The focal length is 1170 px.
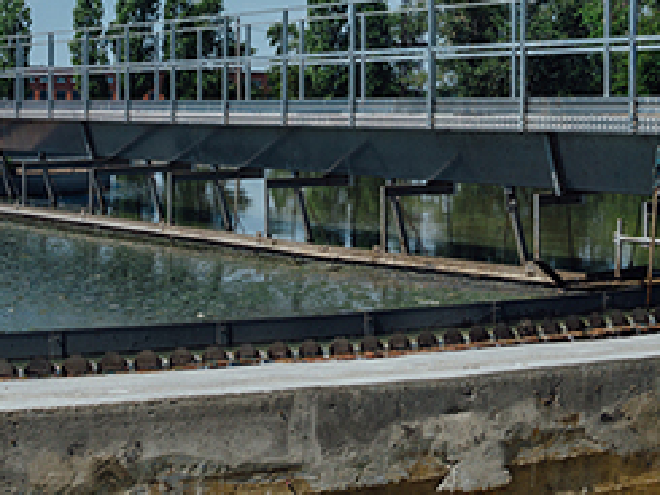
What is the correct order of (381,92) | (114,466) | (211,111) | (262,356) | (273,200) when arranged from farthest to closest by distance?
(381,92)
(273,200)
(211,111)
(262,356)
(114,466)

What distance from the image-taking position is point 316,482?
16.4ft

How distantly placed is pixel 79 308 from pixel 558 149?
24.4 ft

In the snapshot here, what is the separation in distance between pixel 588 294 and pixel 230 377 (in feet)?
28.4

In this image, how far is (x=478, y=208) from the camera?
31.3 m

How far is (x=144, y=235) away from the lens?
25.6 meters

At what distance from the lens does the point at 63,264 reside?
22.0 metres

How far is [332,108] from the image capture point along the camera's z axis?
61.8ft

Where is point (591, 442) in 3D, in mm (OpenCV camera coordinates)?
(1225, 908, 5525)

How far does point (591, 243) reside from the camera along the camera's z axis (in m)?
23.7

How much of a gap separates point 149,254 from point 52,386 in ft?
59.7

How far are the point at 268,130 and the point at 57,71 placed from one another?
32.1ft

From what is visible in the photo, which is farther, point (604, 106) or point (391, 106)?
point (391, 106)

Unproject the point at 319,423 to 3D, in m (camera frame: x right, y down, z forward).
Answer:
(-0.03, 0.72, 4.98)

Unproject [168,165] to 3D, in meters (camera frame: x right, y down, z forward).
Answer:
(-3.47, -1.81, 25.87)

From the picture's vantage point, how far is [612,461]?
18.3ft

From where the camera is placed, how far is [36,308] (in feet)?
57.1

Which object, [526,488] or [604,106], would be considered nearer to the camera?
[526,488]

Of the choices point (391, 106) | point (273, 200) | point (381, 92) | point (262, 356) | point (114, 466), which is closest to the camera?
point (114, 466)

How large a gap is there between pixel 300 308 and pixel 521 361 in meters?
11.4

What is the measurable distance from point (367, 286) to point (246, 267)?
11.6ft

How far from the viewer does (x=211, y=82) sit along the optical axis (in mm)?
40159
